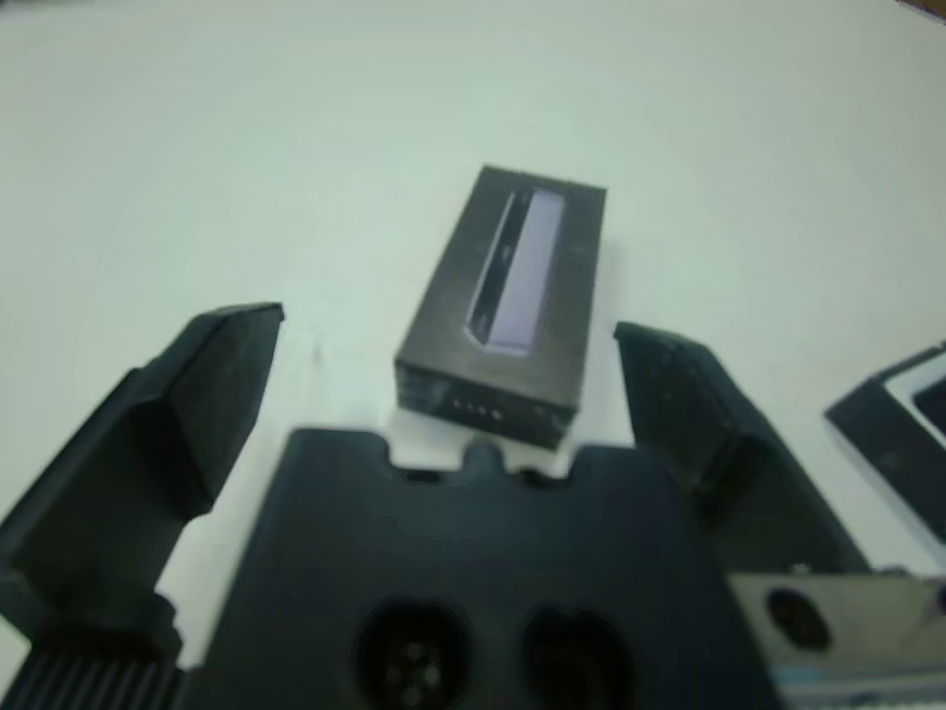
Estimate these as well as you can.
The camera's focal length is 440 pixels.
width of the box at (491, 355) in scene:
2 inches
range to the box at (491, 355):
5 inches
